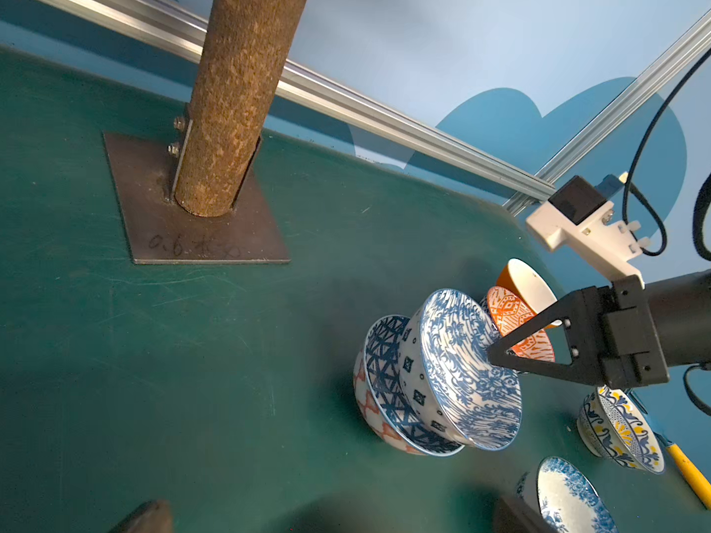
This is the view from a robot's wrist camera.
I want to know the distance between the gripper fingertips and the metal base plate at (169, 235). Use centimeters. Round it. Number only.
25
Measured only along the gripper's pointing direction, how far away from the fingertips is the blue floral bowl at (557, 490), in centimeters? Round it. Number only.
15
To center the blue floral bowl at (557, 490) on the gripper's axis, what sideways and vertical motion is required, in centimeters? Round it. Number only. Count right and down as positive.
(22, 21)
